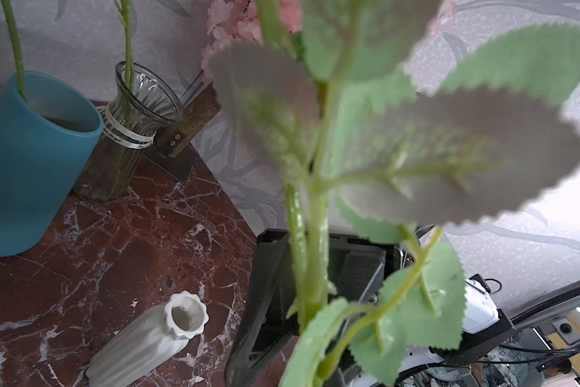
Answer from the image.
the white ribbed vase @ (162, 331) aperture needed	5.6cm
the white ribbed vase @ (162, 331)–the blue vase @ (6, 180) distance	20.7cm
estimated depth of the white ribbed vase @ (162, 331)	29.0cm
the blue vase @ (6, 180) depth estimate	26.3cm
